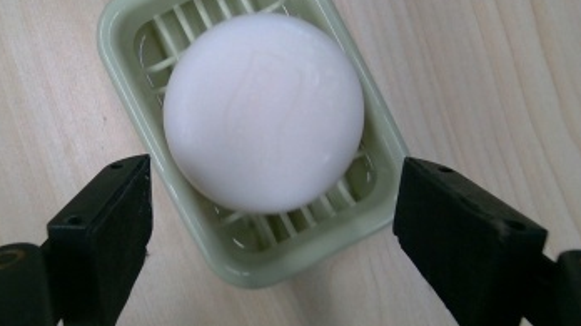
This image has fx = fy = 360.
**Question:** Find the distance between the white soap and the camera. A rough figure will do. Answer in a sentence.
**Answer:** Its depth is about 11 cm.

**Question:** Give me the width of the white soap, please. A rough figure will do. Tell me briefly.
**Answer:** Somewhere near 6 cm.

